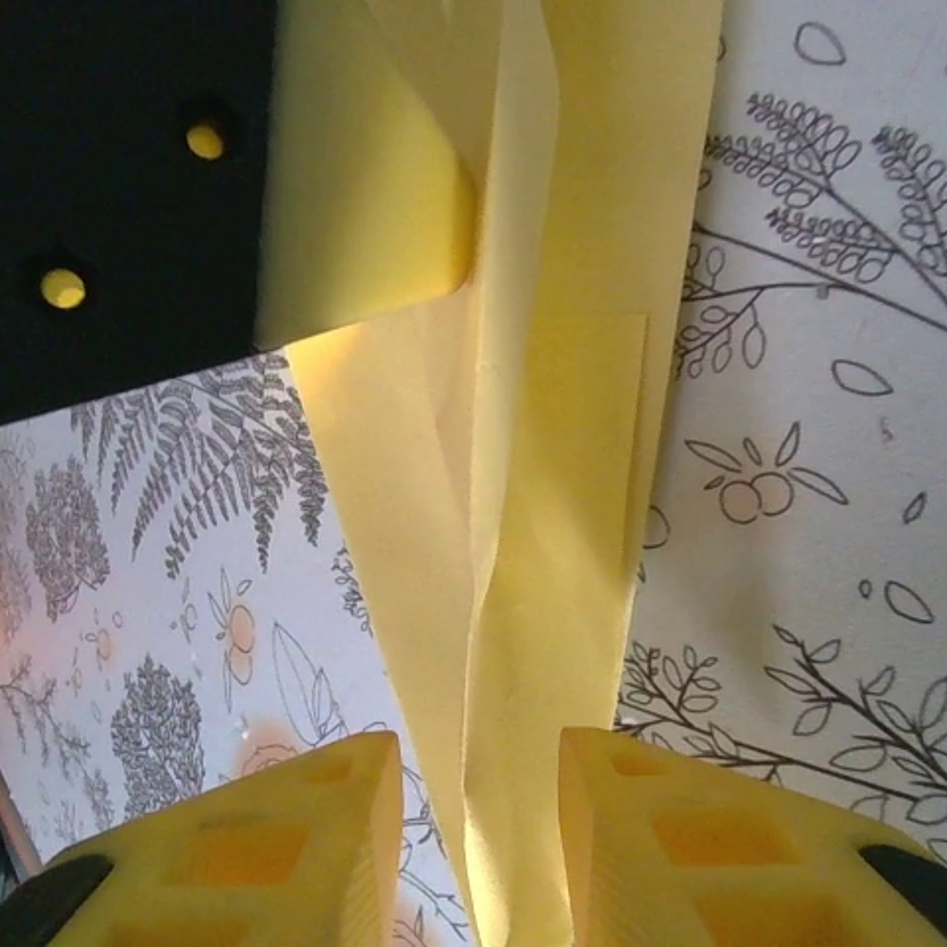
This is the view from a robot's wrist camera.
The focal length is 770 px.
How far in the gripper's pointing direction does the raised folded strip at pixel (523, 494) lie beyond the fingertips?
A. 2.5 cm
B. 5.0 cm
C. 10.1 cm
A. 2.5 cm
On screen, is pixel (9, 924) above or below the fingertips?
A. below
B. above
A. below
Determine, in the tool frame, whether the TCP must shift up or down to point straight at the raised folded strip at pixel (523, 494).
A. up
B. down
A. up
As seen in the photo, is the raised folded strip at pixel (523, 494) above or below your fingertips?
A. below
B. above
B. above
